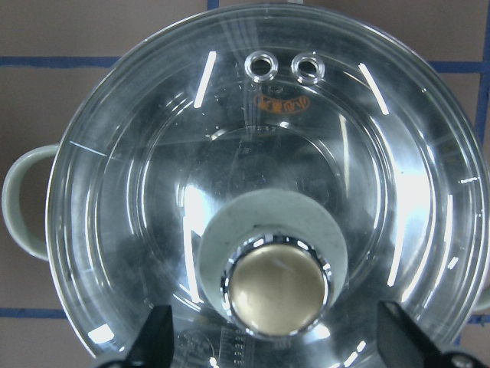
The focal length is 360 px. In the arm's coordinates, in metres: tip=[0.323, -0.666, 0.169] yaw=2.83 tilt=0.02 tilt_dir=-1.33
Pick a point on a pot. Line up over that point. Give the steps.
Pot: at (281, 224)
Spot straight below the gripper: (272, 312)
Gap right in the picture ≈ 0.003 m
Gap up in the picture ≈ 0.042 m
Picture right, in the arm's axes = (cos(yaw), sin(yaw)) = (cos(2.83), sin(2.83)) = (-0.952, 0.307)
Picture up, in the arm's axes = (-sin(yaw), cos(yaw)) = (-0.307, -0.952)
Move = gap right × picture right + gap up × picture up = 0.003 × (-0.952, 0.307) + 0.042 × (-0.307, -0.952) = (-0.016, -0.039) m
Target = tip + move = (0.323, -0.666) + (-0.016, -0.039) = (0.307, -0.705) m
Length of the move = √((-0.016)² + (-0.039)²) = 0.042 m
Lined up already (within 0.02 m)? 0.042 ≥ 0.02, so no
